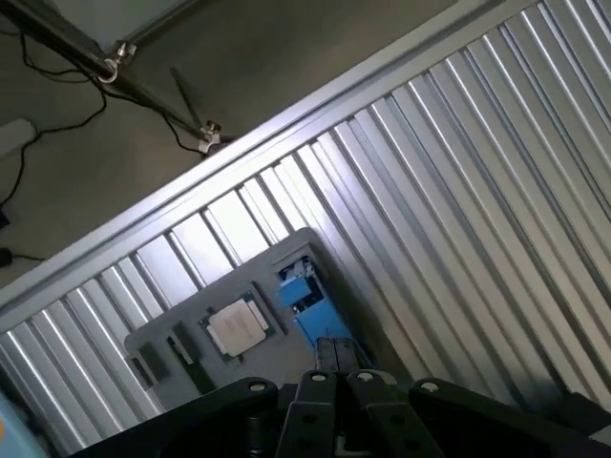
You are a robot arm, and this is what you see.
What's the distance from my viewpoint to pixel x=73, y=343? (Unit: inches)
About 13.9 inches
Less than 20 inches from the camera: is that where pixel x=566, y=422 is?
Yes
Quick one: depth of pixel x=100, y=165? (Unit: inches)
About 46.0 inches
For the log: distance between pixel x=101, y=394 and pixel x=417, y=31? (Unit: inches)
About 17.7 inches
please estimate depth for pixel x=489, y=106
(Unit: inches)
About 13.4 inches
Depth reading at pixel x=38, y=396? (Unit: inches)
About 14.0 inches
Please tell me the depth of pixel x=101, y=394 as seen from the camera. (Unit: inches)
About 14.0 inches
